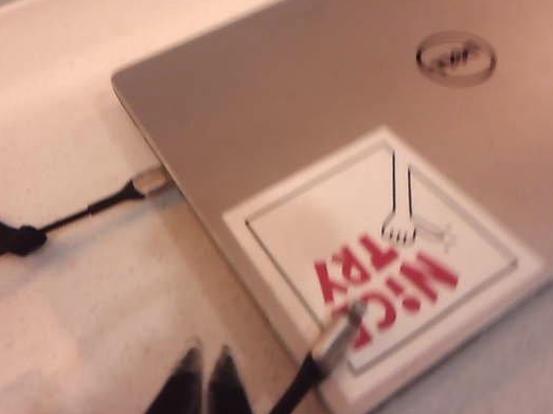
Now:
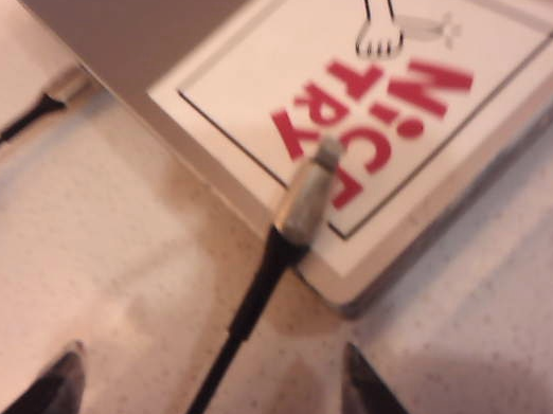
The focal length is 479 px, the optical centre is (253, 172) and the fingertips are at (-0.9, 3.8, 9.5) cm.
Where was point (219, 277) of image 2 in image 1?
[246, 372]
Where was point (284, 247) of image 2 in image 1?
[314, 372]
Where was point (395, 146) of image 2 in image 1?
[399, 314]
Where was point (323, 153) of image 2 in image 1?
[354, 312]
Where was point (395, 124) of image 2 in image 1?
[401, 297]
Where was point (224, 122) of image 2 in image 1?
[278, 258]
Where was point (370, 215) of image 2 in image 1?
[375, 361]
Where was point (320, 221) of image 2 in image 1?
[342, 359]
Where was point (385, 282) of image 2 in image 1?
[375, 412]
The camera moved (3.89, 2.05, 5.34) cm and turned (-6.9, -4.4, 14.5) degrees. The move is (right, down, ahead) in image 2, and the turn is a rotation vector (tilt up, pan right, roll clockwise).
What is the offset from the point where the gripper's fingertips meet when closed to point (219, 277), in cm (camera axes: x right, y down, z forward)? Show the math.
Match in image 1: (246, 372)
Lens distortion: small
Without the rotation = (246, 372) rotated by (6.9, 4.4, -14.5) degrees = (323, 300)
Disparity in x = 323 − 219 = 104 px
Pixels from centre = 323 − 253 = 70 px
Depth = (focal length × move right − pixels from centre × move ahead) / disparity = (479 × 3.89 − 70 × 5.34) / 104 = (1863.31 − 373.8) / 104 = 1489.51 / 104 = 14.3 cm
Right of the camera = (x − centre x) × depth / focal length = (219 − 253) × 14.3 / 479 = -1.0 cm
Down from the camera = (y − centre y) × depth / focal length = (277 − 172) × 14.3 / 479 = 3.1 cm
Offset = (right, down, depth) − fingertips = (-1.0, 3.1, 14.3) − (-0.9, 3.8, 9.5) = (-0.1, -0.7, 4.8) cm
Is that point where the fingertips would close? no
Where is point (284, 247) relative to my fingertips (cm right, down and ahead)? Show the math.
Match in image 1: (314, 372)
Lens distortion: small
Without the rotation = (314, 372) rotated by (6.9, 4.4, -14.5) degrees = (388, 285)
Disparity in x = 388 − 284 = 104 px
Pixels from centre = 388 − 253 = 135 px
Depth = (focal length × move right − pixels from centre × move ahead) / disparity = (479 × 3.89 − 135 × 5.34) / 104 = (1863.31 − 720.9) / 104 = 1142.41 / 104 = 11.0 cm
Right of the camera = (x − centre x) × depth / focal length = (284 − 253) × 11.0 / 479 = 0.7 cm
Down from the camera = (y − centre y) × depth / focal length = (247 − 172) × 11.0 / 479 = 1.7 cm
Offset = (right, down, depth) − fingertips = (0.7, 1.7, 11.0) − (-0.9, 3.8, 9.5) = (1.6, -2.1, 1.5) cm
Is that point where the fingertips would close? no
